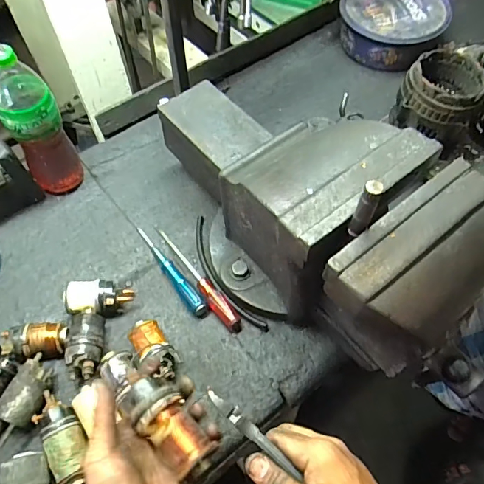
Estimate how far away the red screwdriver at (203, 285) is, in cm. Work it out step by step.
Edge pixels: (158, 232), (241, 328)
Actual span across the view ≈ 19.8 cm
Apparent span = √((241 − 158)² + (328 − 232)²) = 127 px
Focal length ≈ 430 px
Distance = focal length × actual span ÷ apparent span = 430 × 19.8 ÷ 127 = 67.0 cm
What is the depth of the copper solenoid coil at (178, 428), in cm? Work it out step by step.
Edge pixels: (133, 381), (204, 459)
Actual span across the view ≈ 9.9 cm
Apparent span = √((204 − 133)² + (459 − 381)²) = 105 px
Distance = focal length × actual span ÷ apparent span = 430 × 9.9 ÷ 105 = 40.5 cm
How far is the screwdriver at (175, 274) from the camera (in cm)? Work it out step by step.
Edge pixels: (139, 227), (203, 318)
Actual span across the view ≈ 17.5 cm
Apparent span = √((203 − 139)² + (318 − 227)²) = 111 px
Distance = focal length × actual span ÷ apparent span = 430 × 17.5 ÷ 111 = 67.8 cm
